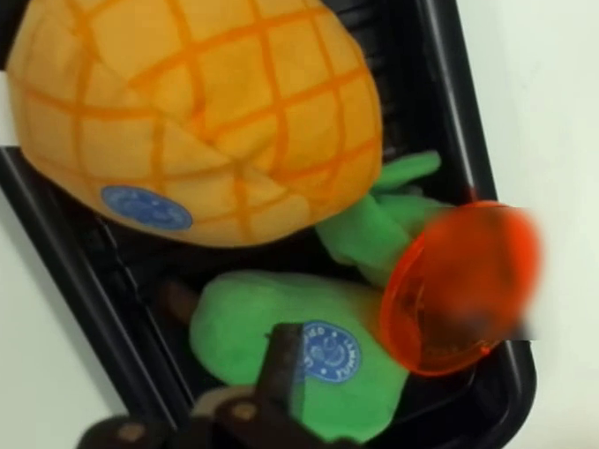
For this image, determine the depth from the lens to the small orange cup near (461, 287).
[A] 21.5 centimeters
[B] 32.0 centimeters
A

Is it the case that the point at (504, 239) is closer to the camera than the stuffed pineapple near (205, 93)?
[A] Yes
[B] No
B

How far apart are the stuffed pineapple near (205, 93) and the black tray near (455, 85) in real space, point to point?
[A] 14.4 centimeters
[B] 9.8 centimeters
B

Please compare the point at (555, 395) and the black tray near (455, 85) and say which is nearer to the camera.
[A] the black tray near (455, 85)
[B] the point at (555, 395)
A

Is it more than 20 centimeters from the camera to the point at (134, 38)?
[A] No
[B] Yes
A

